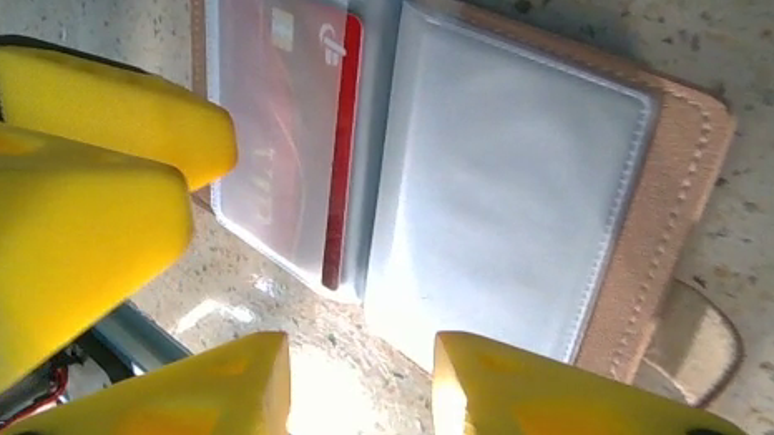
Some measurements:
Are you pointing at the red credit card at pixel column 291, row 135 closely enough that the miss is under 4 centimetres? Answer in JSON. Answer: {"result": true}
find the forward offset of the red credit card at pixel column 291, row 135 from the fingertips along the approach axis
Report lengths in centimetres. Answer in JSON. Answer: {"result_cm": 9.4}
